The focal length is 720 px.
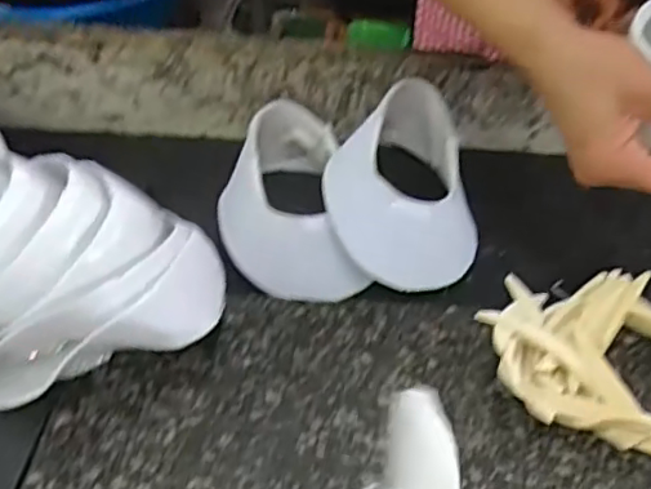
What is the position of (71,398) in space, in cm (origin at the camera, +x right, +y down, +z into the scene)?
(-15.3, 9.4, 45.7)

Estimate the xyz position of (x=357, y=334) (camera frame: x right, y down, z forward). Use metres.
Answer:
(0.022, 0.060, 0.476)

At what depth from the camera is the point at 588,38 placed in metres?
0.40

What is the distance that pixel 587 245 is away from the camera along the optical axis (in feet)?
1.79

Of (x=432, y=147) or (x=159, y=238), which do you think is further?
(x=432, y=147)

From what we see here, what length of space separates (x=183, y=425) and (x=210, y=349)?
5.5 centimetres

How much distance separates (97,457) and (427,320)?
8.56 inches

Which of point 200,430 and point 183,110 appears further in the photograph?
point 183,110

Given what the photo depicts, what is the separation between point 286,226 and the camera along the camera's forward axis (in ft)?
1.78

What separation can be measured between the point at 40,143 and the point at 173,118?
115 millimetres

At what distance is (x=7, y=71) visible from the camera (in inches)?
24.48

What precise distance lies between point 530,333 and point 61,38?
43.6cm

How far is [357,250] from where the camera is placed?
0.51 metres

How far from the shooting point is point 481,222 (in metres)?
0.57

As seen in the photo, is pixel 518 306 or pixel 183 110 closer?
pixel 518 306

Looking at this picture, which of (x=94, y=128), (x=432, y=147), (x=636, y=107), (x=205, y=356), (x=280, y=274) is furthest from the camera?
(x=94, y=128)

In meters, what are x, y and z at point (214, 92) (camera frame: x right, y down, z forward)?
(-0.091, -0.127, 0.622)

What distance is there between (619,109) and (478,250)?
0.18 m

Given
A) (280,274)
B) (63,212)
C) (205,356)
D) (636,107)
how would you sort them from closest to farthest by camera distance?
(636,107) → (63,212) → (205,356) → (280,274)

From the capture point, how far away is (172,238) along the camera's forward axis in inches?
17.81

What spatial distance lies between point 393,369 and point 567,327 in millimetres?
113

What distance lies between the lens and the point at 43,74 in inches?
24.61

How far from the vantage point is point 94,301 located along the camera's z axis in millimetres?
419
